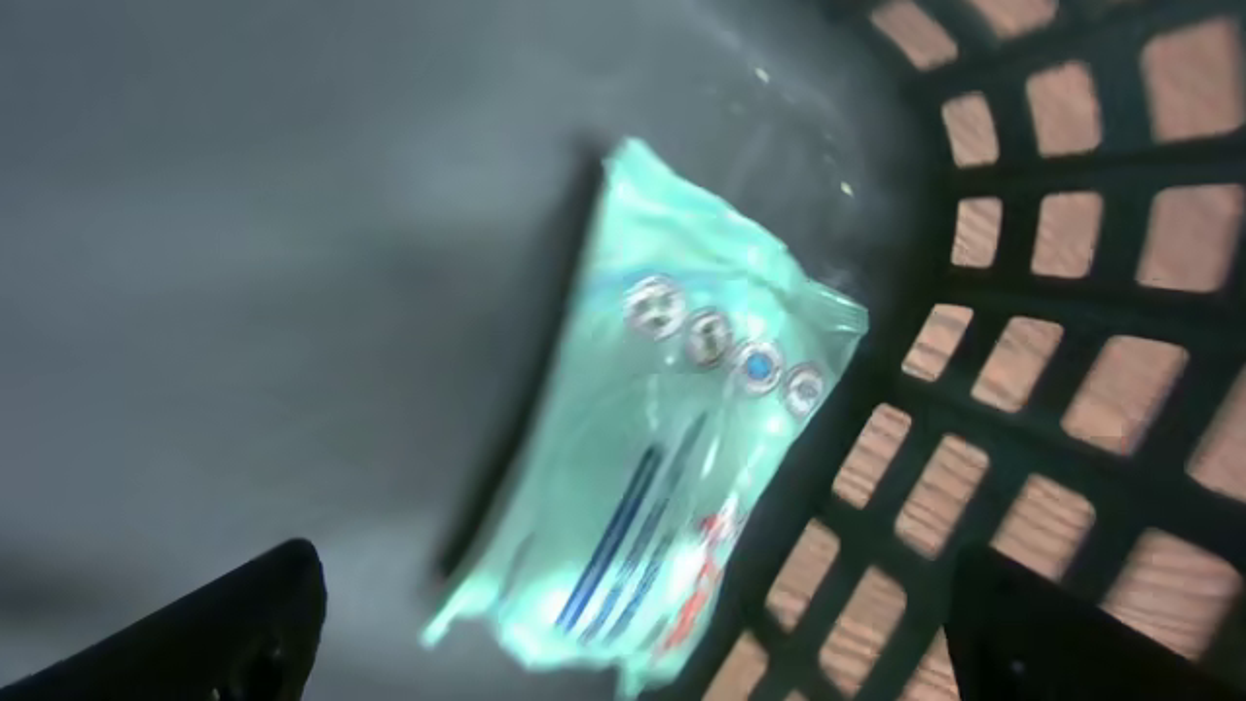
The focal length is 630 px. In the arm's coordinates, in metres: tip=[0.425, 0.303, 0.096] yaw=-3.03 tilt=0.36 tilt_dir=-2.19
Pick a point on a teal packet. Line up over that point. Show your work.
Teal packet: at (707, 343)
Spot straight below the gripper: (563, 451)
Gap right in the picture ≈ 0.034 m
Gap up in the picture ≈ 0.025 m
Picture right, in the arm's axes = (cos(yaw), sin(yaw)) = (cos(-3.03), sin(-3.03)) = (-0.994, -0.111)
Picture up, in the arm's axes = (-sin(yaw), cos(yaw)) = (0.111, -0.994)
Move = gap right * picture right + gap up * picture up = 0.034 * (-0.994, -0.111) + 0.025 * (0.111, -0.994) = (-0.031, -0.029) m
New position = tip + move = (0.425, 0.303) + (-0.031, -0.029) = (0.394, 0.274) m
Distance to move = sqrt((-0.031)^2 + (-0.029)^2) = 0.042 m
Lined up already (within 0.02 m)? 0.042 >= 0.02, so no
